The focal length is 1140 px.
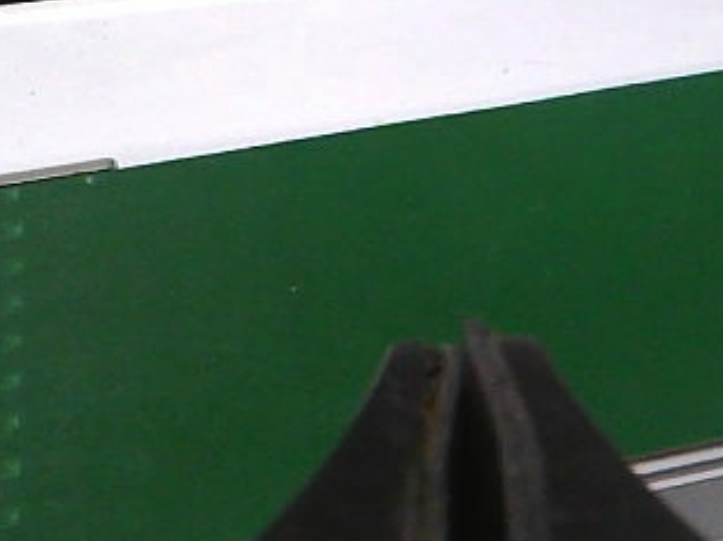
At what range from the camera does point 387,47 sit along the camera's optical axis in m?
0.545

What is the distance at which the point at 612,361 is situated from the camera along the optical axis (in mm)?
352

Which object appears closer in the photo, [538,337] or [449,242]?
[538,337]

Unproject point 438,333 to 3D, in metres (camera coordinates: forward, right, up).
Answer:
(0.363, 0.024, -0.020)

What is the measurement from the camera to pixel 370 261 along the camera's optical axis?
14.99 inches

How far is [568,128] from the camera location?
16.24 inches

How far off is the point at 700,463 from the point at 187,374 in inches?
6.15

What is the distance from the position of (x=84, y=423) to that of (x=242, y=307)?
2.30 inches

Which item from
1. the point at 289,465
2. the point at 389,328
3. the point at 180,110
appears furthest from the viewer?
the point at 180,110

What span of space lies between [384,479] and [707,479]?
27.8cm

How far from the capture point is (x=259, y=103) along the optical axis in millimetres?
525

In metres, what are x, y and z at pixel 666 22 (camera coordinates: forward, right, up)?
(0.549, 0.151, 0.123)

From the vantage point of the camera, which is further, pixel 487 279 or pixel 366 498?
pixel 487 279

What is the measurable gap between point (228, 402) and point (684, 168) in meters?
0.178

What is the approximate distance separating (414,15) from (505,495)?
0.492 meters

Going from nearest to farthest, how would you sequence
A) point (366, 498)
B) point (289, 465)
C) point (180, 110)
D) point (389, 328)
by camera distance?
point (366, 498)
point (289, 465)
point (389, 328)
point (180, 110)

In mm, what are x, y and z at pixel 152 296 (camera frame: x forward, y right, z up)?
(377, -67, -8)

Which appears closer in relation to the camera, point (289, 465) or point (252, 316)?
point (289, 465)

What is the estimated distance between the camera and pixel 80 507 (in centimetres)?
33.5

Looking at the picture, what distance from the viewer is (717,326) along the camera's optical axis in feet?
1.172

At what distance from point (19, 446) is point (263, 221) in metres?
0.104

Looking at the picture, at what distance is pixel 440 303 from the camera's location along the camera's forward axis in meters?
0.369

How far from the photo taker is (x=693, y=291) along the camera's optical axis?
1.200 ft
